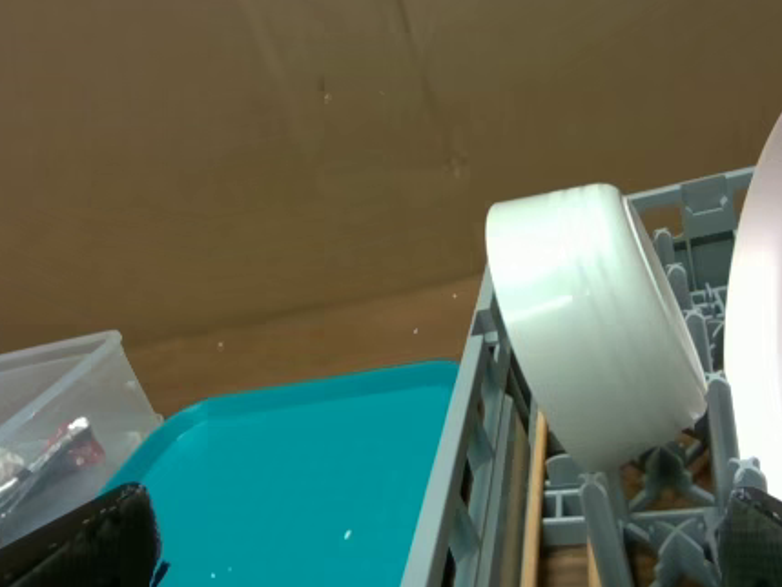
**Question:** Do you see a smooth grey bowl anywhere? Format: JSON
**Answer:** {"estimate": true}

